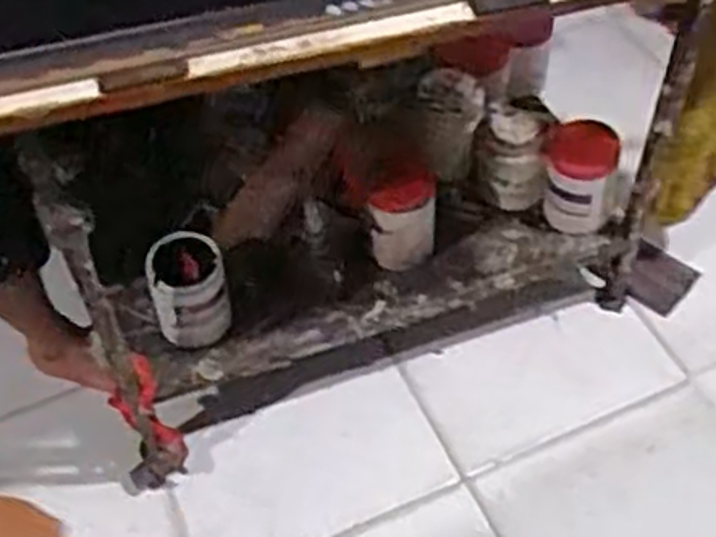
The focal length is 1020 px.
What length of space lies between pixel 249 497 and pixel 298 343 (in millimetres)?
244

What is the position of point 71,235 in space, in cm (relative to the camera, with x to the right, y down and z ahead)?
(-32.0, -3.7, 113.1)

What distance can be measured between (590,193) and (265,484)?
652 millimetres

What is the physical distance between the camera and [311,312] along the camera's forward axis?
57.77 inches

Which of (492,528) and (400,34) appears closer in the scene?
(400,34)

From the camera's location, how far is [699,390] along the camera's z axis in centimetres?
160.8

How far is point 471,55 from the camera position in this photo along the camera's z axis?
5.128 ft

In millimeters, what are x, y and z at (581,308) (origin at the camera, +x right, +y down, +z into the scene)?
(370, 66, 1691)

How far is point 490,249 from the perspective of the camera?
161.3 cm

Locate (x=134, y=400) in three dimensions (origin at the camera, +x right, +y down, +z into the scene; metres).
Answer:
(-0.302, 0.179, 1.373)

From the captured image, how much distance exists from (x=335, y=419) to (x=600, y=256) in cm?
50.0

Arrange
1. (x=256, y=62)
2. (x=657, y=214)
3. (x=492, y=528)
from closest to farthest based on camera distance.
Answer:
(x=256, y=62) → (x=492, y=528) → (x=657, y=214)

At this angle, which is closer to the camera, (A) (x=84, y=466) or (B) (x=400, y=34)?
(B) (x=400, y=34)

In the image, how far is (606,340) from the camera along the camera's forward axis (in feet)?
5.429

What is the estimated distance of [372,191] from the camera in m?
1.497

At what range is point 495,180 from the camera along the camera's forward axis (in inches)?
62.28

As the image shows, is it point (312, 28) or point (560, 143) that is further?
point (560, 143)

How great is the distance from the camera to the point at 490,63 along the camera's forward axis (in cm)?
158.2

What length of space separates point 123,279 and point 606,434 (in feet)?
2.498

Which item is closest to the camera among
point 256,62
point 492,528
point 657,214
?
point 256,62

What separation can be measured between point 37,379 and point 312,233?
1.811ft

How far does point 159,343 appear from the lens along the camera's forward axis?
1.482 m

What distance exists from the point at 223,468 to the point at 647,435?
64.4 cm
